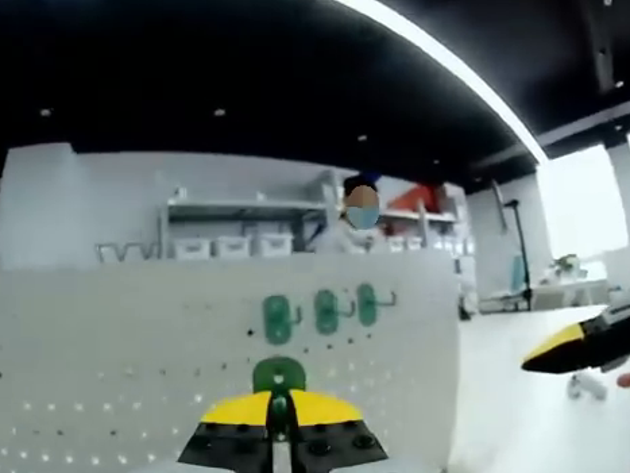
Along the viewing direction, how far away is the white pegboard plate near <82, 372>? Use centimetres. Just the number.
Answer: 14
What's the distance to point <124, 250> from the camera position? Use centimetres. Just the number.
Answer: 211
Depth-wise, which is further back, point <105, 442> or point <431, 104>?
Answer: point <431, 104>
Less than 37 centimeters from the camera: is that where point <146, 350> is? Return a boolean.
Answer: true
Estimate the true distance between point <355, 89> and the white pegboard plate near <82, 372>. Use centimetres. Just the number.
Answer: 280
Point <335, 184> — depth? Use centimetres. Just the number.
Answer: 288
